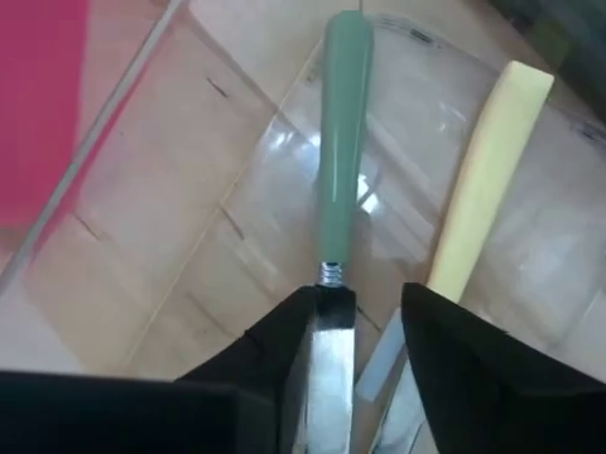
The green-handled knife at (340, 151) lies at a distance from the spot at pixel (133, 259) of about 3.8 inches.
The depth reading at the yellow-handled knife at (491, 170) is 6.0 inches.
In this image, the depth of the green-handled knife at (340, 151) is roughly 6.2 inches.
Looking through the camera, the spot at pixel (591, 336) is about 6.3 inches away.
